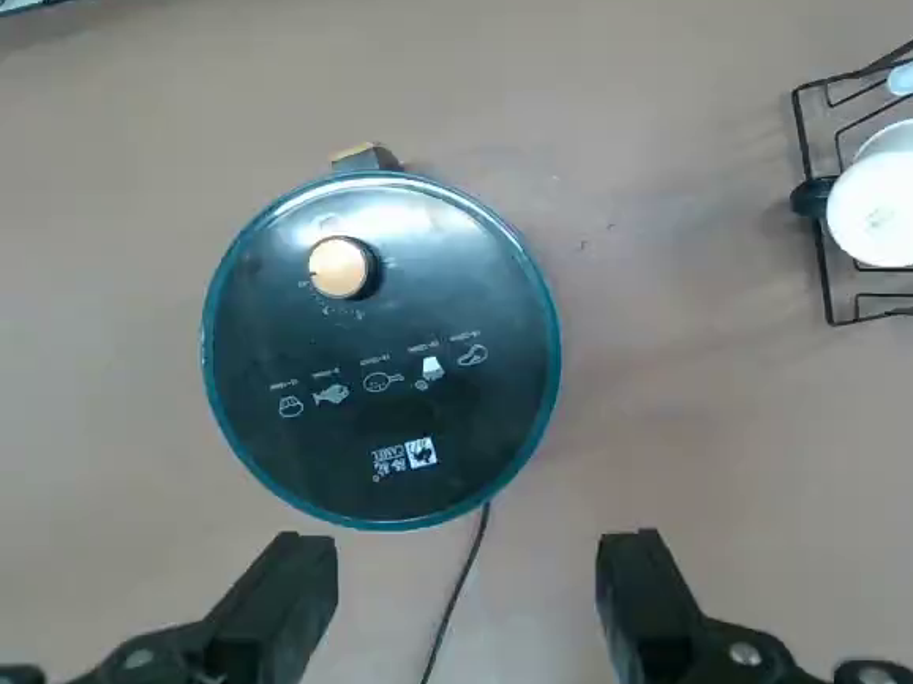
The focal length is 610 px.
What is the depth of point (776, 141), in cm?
57.2
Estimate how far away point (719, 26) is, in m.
0.56
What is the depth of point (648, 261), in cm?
59.3
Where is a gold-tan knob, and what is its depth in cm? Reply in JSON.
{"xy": [338, 261], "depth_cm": 32.5}
